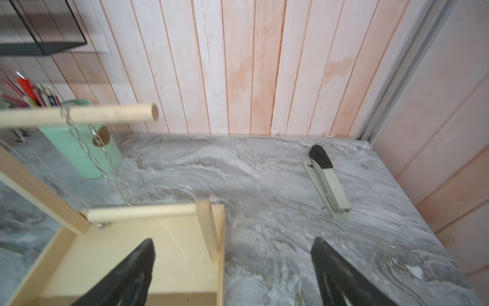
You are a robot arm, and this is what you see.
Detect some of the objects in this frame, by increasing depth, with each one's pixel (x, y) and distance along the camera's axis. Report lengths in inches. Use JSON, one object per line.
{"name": "wooden swing frame", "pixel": [188, 239], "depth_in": 12.7}
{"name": "mint green pen holder", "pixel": [61, 136], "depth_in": 14.3}
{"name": "gray stapler", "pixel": [319, 169], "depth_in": 15.0}

